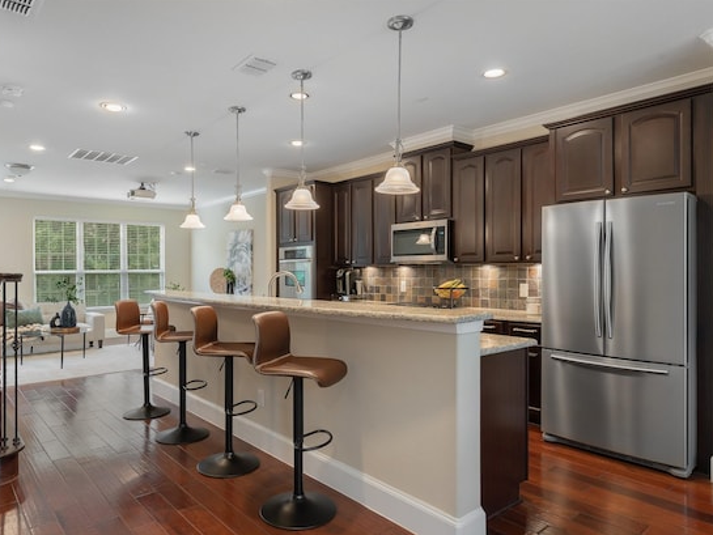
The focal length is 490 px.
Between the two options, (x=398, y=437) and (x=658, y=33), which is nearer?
(x=398, y=437)

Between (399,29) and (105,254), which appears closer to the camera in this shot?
(399,29)

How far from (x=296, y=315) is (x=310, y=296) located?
9.45 ft

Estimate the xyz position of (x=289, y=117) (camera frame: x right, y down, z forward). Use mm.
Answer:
(-603, -1355, 4395)

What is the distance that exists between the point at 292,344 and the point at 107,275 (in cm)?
754

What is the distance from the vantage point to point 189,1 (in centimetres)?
250

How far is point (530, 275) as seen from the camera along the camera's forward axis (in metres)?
4.61

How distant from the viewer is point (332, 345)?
114 inches

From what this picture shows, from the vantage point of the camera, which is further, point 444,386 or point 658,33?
point 658,33

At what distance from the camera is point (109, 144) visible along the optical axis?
5.27 metres

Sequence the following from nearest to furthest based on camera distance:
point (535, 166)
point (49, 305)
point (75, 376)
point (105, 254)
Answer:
point (535, 166), point (75, 376), point (49, 305), point (105, 254)

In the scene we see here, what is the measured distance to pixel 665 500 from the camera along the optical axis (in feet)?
9.18

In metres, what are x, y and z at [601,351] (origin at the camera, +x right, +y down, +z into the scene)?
(1.68, 0.58, 3.41)

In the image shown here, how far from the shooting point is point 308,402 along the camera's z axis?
3078 millimetres

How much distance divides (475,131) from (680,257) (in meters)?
2.41

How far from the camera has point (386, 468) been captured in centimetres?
256

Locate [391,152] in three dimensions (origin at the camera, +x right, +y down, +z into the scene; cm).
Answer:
(40, -133, 566)

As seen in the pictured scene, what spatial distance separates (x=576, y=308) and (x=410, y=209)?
7.28ft

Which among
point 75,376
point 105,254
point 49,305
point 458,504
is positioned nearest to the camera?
point 458,504

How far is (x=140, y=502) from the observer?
105 inches

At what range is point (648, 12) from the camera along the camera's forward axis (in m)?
2.72

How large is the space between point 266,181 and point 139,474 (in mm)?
4825

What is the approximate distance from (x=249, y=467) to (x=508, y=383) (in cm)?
170
